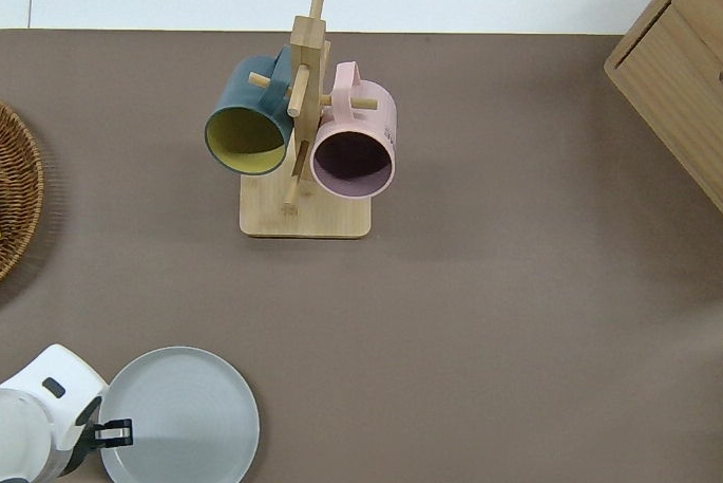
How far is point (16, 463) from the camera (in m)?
0.560
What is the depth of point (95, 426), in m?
0.725
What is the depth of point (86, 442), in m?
0.699
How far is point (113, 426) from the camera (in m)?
0.756
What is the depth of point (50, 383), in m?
0.637
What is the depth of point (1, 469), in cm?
54.2
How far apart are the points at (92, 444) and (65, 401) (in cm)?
9.5
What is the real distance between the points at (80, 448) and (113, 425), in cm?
6.9
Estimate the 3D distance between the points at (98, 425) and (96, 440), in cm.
1.5
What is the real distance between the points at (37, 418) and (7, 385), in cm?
5.5
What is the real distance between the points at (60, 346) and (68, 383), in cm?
3.7
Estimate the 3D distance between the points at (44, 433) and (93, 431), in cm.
11.4
